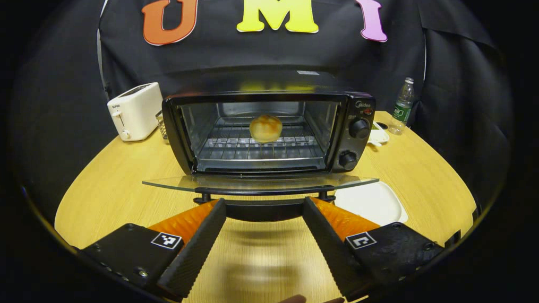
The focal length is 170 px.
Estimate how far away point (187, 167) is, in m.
0.284
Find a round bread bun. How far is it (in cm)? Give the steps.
Location: (265, 124)
Endpoints: (249, 128), (281, 128)
Apparent size = 281 - 249 = 32 px
True size ≈ 6.3 cm
Distance = focal length * true size / apparent size = 170 * 6.3 / 32 = 33.5 cm
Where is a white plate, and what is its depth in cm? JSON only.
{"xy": [369, 200], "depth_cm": 24.5}
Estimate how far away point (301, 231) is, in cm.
21.3
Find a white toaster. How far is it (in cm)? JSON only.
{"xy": [133, 106], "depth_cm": 36.9}
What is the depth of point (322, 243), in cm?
8.7
